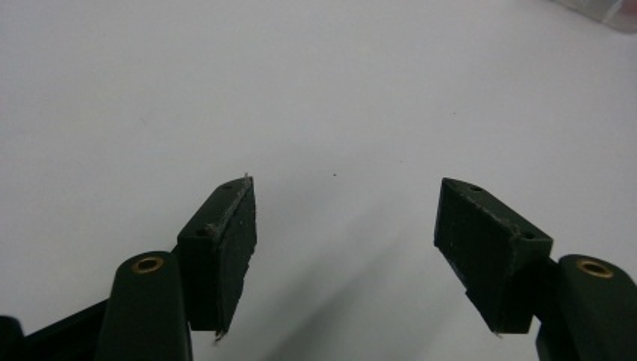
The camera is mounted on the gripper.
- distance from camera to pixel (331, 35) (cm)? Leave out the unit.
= 24.3
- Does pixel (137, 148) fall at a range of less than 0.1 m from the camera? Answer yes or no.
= No
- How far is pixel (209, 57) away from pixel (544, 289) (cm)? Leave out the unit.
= 21.4
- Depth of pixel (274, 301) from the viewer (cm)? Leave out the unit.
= 13.1
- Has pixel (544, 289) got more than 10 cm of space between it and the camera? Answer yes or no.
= No
